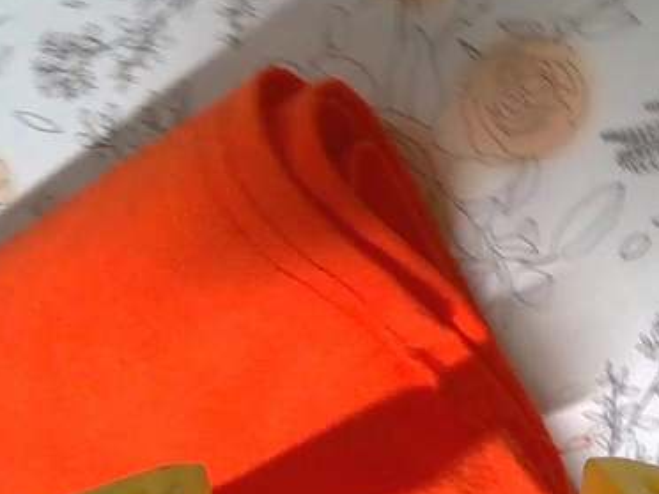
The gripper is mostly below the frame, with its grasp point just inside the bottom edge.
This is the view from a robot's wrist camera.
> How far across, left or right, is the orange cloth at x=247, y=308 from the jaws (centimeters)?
3.0 cm to the left
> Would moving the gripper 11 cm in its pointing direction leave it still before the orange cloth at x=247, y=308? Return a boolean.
false
